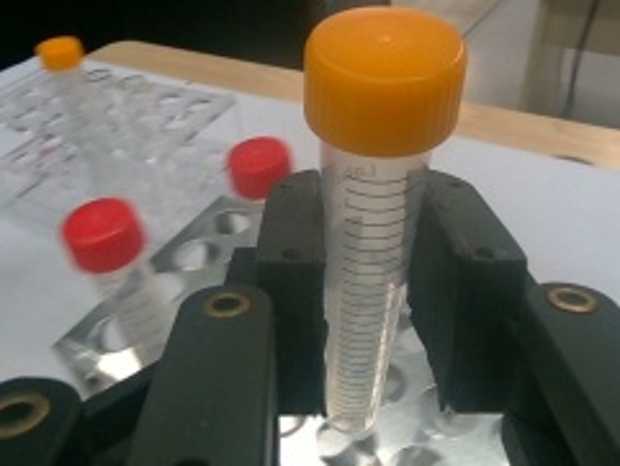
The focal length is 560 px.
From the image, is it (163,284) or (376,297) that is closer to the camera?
(376,297)

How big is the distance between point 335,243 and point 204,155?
26.4cm

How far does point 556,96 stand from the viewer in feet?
4.940

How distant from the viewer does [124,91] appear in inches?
14.54

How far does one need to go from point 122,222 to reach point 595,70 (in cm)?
235.8

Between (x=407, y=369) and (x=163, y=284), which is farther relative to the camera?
(x=163, y=284)

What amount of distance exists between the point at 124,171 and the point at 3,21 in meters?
0.946

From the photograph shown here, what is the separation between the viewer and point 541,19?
56.21 inches

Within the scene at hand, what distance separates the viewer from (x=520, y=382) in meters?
0.079

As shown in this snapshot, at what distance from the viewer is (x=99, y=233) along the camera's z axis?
0.496 ft

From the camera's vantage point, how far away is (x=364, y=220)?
3.29 inches

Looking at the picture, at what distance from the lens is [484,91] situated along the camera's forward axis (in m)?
2.020

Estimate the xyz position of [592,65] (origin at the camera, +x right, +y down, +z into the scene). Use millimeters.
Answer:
(1109, -655, 2138)

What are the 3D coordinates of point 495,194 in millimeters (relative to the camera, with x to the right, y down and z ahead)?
(126, -26, 376)

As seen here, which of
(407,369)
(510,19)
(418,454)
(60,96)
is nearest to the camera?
(418,454)

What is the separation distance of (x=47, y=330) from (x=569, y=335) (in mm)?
299

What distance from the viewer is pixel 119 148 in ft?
1.043
